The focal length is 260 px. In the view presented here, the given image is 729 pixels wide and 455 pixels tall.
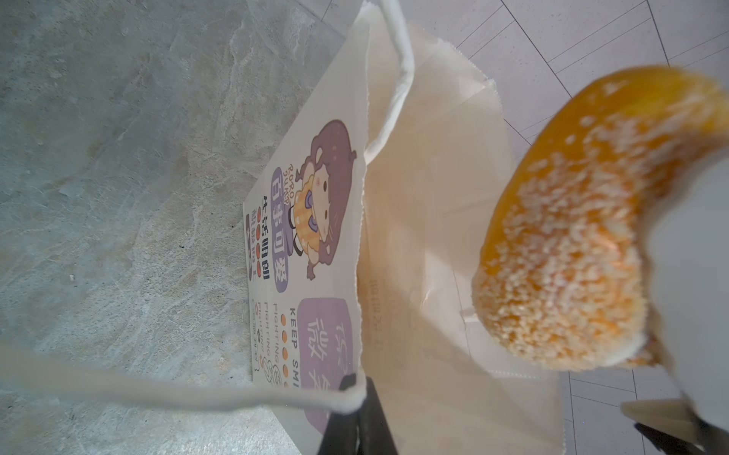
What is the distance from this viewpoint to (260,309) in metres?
0.235

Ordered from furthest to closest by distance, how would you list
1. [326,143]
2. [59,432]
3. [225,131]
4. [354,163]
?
[225,131] → [59,432] → [326,143] → [354,163]

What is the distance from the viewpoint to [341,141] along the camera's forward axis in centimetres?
11.0

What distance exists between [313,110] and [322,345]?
11.5cm

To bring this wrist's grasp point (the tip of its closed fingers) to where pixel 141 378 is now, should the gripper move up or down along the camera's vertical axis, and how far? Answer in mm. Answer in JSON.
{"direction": "down", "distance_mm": 78}

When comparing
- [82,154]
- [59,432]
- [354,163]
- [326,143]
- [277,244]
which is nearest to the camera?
[354,163]

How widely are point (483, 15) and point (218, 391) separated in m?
0.696

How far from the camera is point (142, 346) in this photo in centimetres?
25.4

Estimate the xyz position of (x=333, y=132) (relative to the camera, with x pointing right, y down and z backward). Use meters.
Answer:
(-0.010, -0.046, -0.117)

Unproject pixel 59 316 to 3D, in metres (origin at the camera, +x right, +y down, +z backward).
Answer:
(-0.265, 0.065, -0.226)

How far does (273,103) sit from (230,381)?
0.349m

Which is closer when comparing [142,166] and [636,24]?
[142,166]

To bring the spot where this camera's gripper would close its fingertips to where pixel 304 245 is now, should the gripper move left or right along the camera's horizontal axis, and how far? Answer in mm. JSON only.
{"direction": "left", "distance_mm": 27}

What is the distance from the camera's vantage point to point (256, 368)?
27.0cm

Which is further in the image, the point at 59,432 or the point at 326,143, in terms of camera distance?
the point at 59,432

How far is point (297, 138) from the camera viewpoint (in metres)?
0.156

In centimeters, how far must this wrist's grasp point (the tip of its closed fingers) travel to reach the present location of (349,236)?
5.2

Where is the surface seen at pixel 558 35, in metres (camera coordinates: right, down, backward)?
(0.382, -0.357, -0.477)

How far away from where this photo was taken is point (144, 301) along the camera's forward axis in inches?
10.23

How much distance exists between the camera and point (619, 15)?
438mm

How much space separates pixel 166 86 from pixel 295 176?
10.68 inches

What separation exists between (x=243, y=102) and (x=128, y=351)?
0.998ft

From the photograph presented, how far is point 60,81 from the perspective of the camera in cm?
25.0

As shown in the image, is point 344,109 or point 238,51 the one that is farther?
point 238,51

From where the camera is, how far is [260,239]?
0.231 meters

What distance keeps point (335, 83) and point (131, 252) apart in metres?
0.273

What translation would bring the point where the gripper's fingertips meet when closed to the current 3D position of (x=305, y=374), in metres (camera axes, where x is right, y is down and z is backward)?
(-0.026, 0.018, -0.043)
